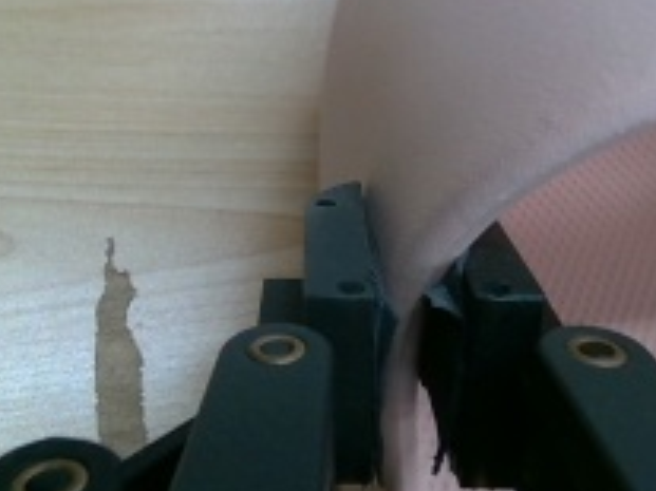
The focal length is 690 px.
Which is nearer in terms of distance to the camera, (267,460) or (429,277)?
(267,460)

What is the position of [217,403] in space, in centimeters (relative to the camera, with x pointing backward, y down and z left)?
(-6.6, 1.5, 1.1)

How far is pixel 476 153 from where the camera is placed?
0.282 feet

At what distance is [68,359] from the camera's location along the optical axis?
13.5cm

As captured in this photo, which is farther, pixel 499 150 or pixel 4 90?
pixel 4 90

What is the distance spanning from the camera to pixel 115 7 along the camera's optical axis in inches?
6.50

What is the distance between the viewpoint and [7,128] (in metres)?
0.147

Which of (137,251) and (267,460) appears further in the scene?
(137,251)

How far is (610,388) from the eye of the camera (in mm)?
68

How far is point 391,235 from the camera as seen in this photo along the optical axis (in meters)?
0.094

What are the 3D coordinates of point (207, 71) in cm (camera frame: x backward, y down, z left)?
(-16.7, -4.3, 3.0)

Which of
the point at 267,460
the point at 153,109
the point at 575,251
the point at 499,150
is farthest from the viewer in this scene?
the point at 575,251

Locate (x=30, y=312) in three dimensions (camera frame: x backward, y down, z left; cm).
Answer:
(-13.5, 1.3, 5.9)

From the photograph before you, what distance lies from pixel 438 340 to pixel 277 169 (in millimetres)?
88

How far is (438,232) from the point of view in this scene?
8.8 centimetres

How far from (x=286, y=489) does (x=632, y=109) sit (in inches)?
2.19

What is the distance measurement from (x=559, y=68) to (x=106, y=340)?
0.328ft

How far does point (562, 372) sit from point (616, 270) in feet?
0.398

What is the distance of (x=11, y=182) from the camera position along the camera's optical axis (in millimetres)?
143

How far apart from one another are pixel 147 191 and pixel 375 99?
0.208 feet

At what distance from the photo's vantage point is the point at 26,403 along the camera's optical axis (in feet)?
0.426

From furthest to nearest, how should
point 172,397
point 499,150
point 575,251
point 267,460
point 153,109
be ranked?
point 575,251, point 153,109, point 172,397, point 499,150, point 267,460
